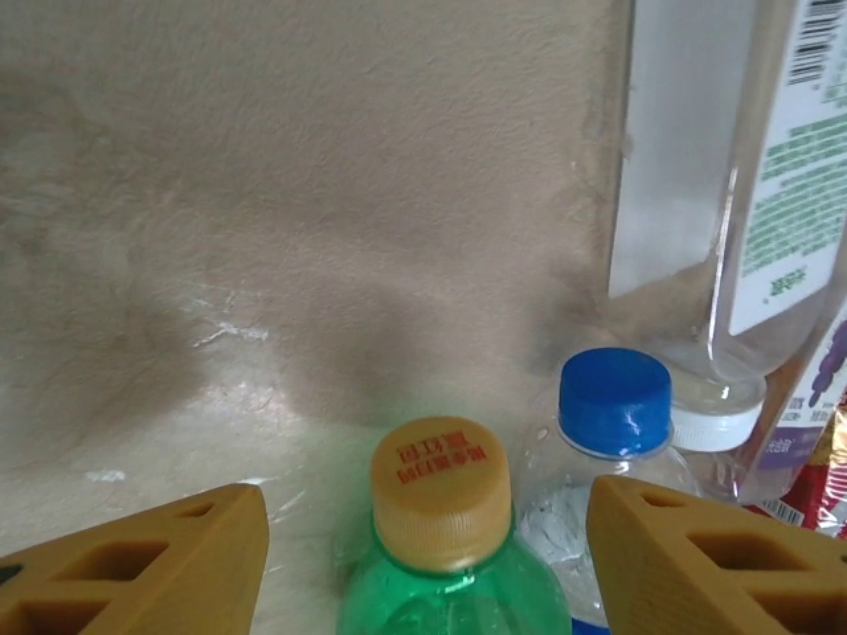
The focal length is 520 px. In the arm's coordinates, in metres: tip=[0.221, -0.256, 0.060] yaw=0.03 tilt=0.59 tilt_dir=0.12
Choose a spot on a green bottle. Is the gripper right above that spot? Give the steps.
Green bottle: pixel (442, 582)
Where the gripper would land: (325, 396)
Error right in the picture ≈ 0.006 m
Error up in the picture ≈ -0.026 m
Picture right, in the arm's axes = (cos(yaw), sin(yaw)) = (cos(0.03), sin(0.03)) = (1.000, 0.030)
Picture up, in the arm's axes = (-sin(yaw), cos(yaw)) = (-0.030, 1.000)
Move = error right · picture right + error up · picture up = 0.006 · (1.000, 0.030) + (-0.026) · (-0.030, 1.000) = (0.007, -0.026) m
Target = tip + move = (0.221, -0.256) + (0.007, -0.026) = (0.228, -0.282) m
Distance to move = √(0.007² + (-0.026)²) = 0.027 m
Lined up (within 0.02 m)? 0.027 ≥ 0.02, so no
